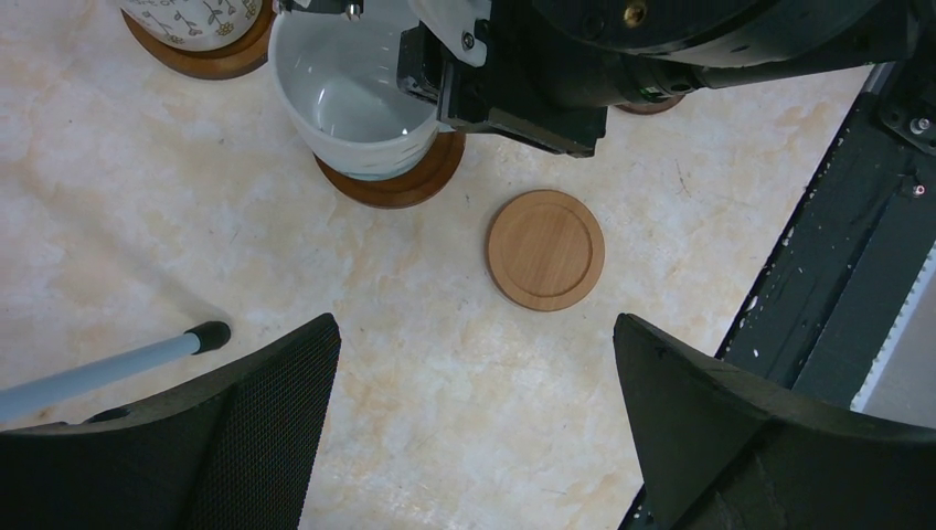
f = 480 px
### Is the white patterned cup near (x=193, y=24) positioned to the left or right of the gripper in this frame?
A) right
B) left
B) left

### After a 50 cm push forward along its pointing axis, is the end effector still shy of the white patterned cup near (x=193, y=24)?
A) Yes
B) No
B) No

